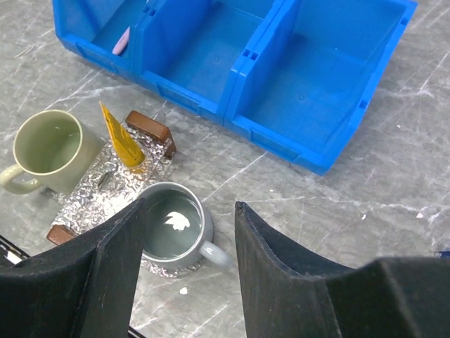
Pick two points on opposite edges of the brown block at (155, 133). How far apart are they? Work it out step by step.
Actual size ≈ 8.6 cm
Edge pixels: (130, 112), (176, 150)
Size in the image = sqrt((176 - 130)^2 + (150 - 112)^2) = 60 px
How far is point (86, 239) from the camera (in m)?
0.094
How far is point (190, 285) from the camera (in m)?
0.403
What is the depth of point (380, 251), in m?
0.402
